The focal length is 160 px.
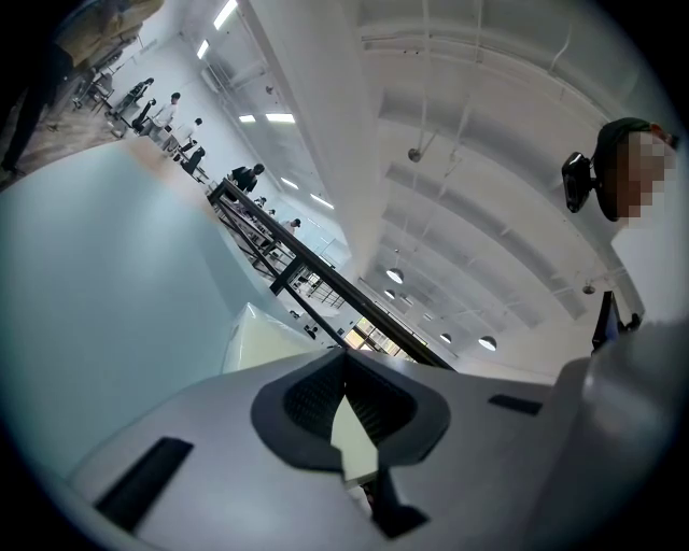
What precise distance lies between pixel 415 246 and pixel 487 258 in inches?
73.83

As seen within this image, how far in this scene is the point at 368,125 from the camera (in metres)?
2.04

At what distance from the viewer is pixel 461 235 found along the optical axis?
291.0 cm

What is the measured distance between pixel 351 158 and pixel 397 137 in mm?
872

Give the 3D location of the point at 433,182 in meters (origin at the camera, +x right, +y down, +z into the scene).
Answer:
(1.589, -1.644, 2.515)

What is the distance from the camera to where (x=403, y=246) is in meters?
4.66

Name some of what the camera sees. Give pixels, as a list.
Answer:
- box (354, 431)

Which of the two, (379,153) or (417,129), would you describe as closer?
(417,129)

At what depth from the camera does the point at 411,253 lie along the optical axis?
15.025 feet

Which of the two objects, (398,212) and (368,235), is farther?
(368,235)

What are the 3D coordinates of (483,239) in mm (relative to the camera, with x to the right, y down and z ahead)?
(2641, -642, 2524)

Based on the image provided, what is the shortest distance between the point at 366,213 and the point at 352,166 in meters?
1.41

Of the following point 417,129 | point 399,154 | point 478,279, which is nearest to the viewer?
point 417,129

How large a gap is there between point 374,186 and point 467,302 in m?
4.13

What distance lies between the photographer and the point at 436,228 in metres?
3.33

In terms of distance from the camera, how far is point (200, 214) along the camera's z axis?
2.184ft

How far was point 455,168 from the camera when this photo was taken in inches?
76.94

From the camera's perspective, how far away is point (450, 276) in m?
3.96
